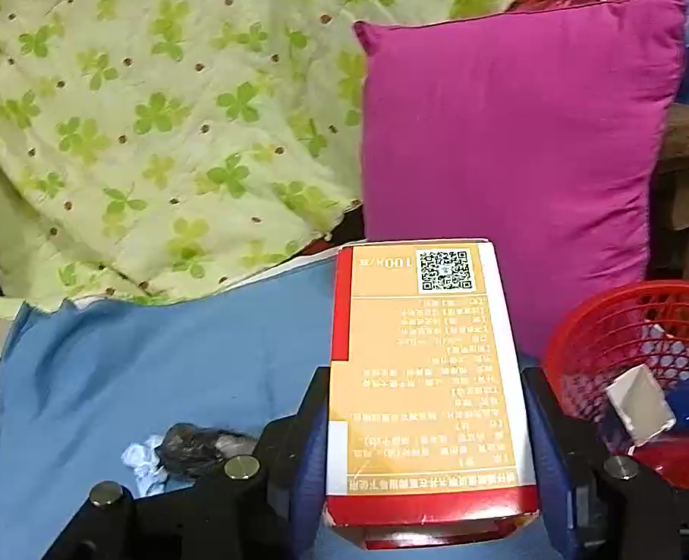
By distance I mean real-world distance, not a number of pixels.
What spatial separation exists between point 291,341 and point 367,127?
0.29 meters

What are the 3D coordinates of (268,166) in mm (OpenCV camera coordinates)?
(-166, -236, 962)

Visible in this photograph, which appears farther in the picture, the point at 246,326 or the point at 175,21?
the point at 175,21

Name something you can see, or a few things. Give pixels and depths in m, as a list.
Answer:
- blue sheet (138, 369): 0.651 m
- magenta pillow (517, 149): 0.366 m
- orange-and-red box (426, 376): 0.107 m

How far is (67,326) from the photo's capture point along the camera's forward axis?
674 mm

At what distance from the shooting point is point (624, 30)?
27.7cm

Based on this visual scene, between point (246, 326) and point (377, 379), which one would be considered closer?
point (377, 379)

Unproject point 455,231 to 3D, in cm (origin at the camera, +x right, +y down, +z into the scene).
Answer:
(10.7, -4.6, 44.0)

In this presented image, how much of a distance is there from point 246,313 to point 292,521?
670mm

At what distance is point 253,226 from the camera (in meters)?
0.94

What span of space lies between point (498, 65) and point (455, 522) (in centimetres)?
38.7

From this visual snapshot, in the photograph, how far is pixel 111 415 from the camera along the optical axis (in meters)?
0.56

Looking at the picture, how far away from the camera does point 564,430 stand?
0.277ft

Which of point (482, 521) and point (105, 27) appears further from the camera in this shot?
point (105, 27)

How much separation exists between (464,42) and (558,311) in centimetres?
27.4

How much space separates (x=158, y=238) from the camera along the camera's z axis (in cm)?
89.5

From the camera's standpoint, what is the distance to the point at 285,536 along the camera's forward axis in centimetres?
7.3

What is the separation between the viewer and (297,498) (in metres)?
0.08
